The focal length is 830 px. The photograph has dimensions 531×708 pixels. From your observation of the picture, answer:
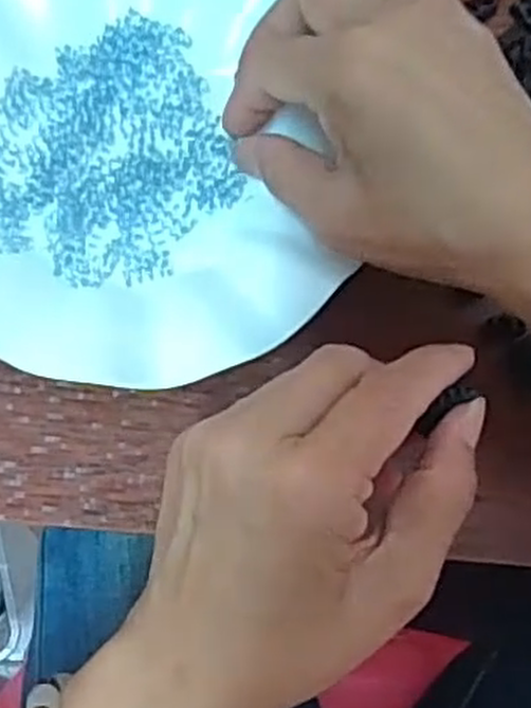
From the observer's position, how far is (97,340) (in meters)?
0.296

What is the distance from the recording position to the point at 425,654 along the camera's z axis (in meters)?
0.541

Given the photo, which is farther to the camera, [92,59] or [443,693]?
[443,693]

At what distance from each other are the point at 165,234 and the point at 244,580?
0.150m

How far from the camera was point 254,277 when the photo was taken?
1.039 feet

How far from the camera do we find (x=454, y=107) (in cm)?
25.4

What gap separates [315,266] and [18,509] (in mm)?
143

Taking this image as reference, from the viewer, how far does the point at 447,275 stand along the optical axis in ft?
0.888

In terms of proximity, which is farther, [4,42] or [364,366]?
[4,42]

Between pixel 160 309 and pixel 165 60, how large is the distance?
10.2 cm

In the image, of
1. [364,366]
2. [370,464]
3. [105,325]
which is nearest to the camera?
[370,464]

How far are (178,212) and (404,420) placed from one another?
138 millimetres

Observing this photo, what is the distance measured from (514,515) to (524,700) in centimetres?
16.7

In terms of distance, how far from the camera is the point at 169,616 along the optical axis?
0.232 meters

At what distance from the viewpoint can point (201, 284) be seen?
316mm

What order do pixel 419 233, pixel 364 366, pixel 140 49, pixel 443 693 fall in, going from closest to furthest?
pixel 364 366, pixel 419 233, pixel 140 49, pixel 443 693

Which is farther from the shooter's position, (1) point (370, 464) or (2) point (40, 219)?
(2) point (40, 219)

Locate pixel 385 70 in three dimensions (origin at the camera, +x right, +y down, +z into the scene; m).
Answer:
(0.036, -0.084, 0.257)

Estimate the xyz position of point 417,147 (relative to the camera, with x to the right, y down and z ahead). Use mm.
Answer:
(45, -61, 254)

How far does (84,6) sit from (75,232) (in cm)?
9.0

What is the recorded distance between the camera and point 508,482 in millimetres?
336

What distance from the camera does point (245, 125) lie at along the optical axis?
0.316m

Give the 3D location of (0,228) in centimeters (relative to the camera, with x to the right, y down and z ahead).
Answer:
(-9.8, -4.6, 30.5)
